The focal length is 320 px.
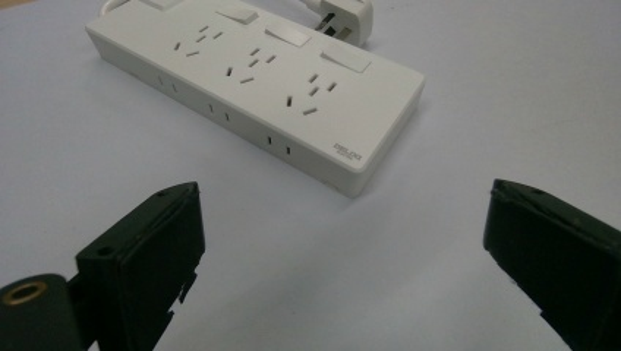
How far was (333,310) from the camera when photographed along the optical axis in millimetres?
141

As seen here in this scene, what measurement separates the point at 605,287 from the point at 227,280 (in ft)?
0.432

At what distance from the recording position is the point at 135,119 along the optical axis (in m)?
0.201

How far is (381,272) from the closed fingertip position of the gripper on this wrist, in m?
0.058

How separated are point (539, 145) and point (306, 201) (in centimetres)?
14.9

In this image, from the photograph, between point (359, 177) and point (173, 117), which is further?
point (173, 117)

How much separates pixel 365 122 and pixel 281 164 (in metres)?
0.053

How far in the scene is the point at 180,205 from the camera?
0.080 metres

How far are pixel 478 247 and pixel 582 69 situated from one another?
0.187 m

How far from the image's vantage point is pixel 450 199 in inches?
6.78

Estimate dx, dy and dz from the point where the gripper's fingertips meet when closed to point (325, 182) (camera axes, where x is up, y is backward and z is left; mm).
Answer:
(4, -60, 1)

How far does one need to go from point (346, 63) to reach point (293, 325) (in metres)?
0.148

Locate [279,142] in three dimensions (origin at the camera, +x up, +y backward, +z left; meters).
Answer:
(0.018, -0.173, 0.017)

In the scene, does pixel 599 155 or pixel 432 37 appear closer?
pixel 599 155

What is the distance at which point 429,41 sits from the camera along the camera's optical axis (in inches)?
9.88

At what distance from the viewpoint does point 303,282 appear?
147 mm

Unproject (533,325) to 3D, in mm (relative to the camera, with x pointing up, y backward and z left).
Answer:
(-66, -139, -99)

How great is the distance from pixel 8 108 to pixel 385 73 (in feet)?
0.794

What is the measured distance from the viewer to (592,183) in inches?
7.12

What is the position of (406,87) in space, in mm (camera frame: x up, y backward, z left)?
(52, -184, -55)

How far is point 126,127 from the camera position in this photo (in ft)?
0.646

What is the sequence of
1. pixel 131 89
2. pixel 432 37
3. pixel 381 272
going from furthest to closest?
pixel 432 37, pixel 131 89, pixel 381 272

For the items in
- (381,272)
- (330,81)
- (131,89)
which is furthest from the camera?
(131,89)

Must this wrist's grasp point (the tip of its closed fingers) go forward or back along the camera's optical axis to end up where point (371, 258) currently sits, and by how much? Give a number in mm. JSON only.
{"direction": "forward", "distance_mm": 40}

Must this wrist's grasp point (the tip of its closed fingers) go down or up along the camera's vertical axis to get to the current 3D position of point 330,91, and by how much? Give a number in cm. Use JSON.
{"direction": "up", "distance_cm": 5.6}

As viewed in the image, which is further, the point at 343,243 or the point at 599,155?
the point at 599,155

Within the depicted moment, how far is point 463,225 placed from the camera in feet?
0.537
